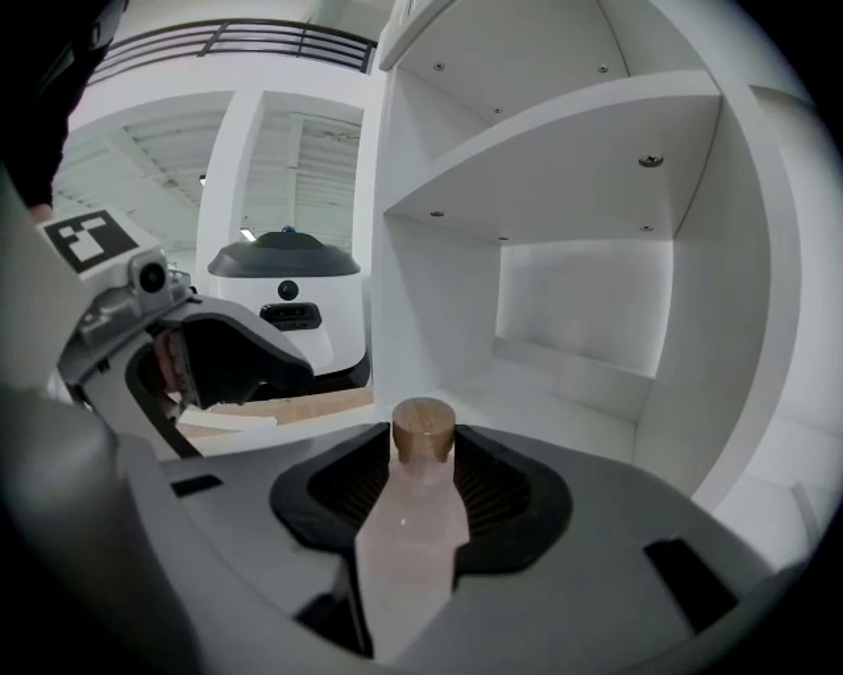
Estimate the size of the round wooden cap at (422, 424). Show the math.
Actual size ≈ 3.1 cm
Opposite edges: (422, 397), (424, 459)
Size in pixels = √((424 - 422)² + (459 - 397)²) = 62 px
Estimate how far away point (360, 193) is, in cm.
108.0
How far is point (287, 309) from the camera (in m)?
0.47
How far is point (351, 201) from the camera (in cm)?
304.6
